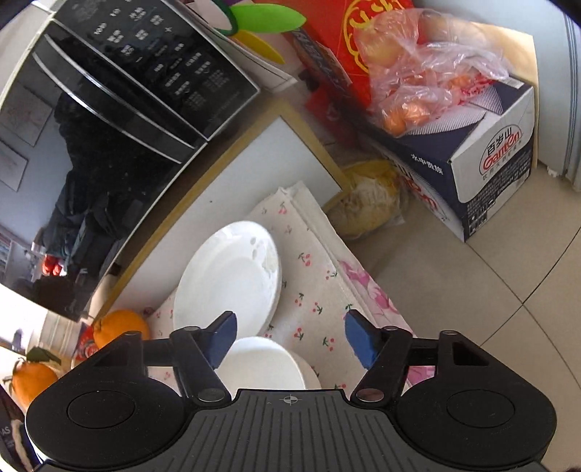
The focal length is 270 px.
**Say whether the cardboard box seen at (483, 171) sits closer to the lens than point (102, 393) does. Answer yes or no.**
No.

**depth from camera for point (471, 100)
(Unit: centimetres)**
29.1 centimetres.

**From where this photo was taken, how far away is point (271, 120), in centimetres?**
30.6 centimetres.

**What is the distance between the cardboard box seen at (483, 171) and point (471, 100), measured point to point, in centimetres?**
11.0 centimetres.

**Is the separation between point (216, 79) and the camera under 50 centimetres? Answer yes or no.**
Yes.

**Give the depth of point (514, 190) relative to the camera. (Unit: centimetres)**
40.9 centimetres.

